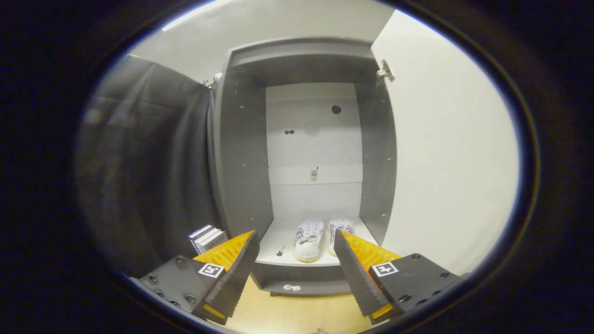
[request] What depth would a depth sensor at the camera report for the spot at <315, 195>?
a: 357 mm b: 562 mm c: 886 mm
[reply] b
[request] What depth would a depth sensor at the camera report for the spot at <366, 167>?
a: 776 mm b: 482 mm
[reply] b
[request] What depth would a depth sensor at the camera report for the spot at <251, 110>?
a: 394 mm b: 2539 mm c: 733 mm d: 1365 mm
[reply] a
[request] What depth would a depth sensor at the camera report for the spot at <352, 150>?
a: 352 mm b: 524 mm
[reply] b
